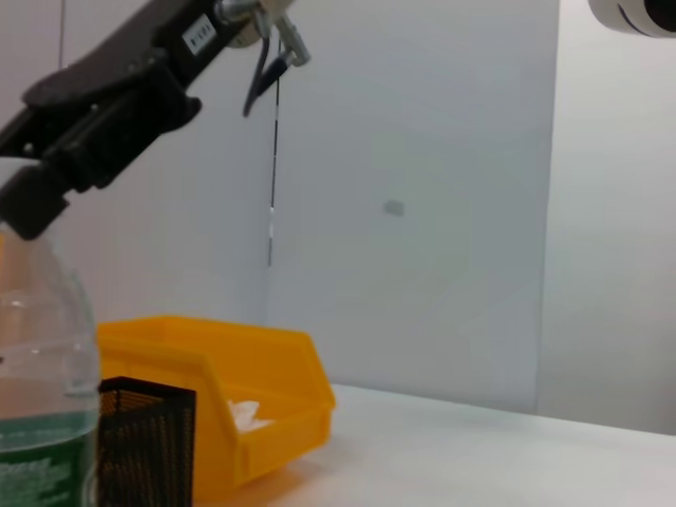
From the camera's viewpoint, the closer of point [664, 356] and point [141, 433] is point [141, 433].
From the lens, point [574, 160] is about 236 centimetres away.
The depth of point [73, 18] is 63 centimetres.
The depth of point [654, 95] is 227 centimetres.
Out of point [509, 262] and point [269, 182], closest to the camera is point [509, 262].
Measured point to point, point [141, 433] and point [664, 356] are 226 centimetres apart.
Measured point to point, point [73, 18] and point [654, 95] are 216 centimetres apart.
